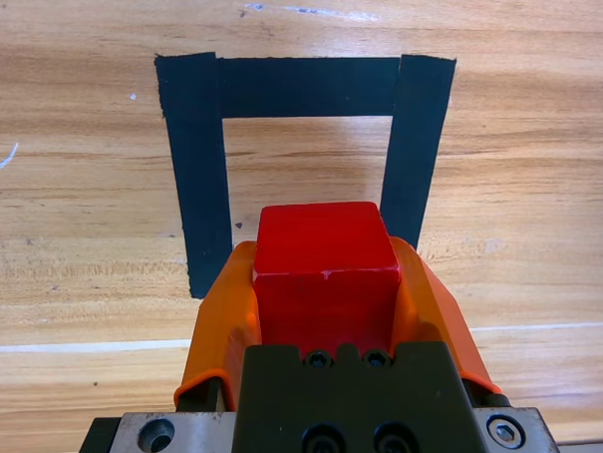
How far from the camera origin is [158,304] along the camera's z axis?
0.592ft

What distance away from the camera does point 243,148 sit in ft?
0.481

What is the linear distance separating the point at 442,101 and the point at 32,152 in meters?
0.151

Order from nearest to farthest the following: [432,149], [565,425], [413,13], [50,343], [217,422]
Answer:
[217,422]
[413,13]
[432,149]
[50,343]
[565,425]

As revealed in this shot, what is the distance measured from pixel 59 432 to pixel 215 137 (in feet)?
0.668

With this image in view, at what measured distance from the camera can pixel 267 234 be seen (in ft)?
0.398

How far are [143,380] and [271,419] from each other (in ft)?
0.554

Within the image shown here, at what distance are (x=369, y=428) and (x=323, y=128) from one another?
10.7 cm

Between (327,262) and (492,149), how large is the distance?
9.2 cm

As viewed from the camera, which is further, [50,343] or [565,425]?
[565,425]

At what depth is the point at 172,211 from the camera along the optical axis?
157 mm

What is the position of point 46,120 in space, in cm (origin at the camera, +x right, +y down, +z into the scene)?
(-9.0, -3.7, 13.6)

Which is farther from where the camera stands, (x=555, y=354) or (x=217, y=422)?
(x=555, y=354)

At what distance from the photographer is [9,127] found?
5.34 inches

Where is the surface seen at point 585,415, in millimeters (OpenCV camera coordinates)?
(186, 124, 256)

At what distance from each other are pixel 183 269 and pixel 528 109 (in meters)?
0.153

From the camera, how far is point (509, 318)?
204mm

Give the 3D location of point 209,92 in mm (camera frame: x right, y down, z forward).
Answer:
(-32, -46, 136)

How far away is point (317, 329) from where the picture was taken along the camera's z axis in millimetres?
116

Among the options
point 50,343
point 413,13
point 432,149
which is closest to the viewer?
point 413,13

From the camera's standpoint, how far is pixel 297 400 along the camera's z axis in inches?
2.68

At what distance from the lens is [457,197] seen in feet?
0.541

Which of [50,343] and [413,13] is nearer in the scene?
[413,13]
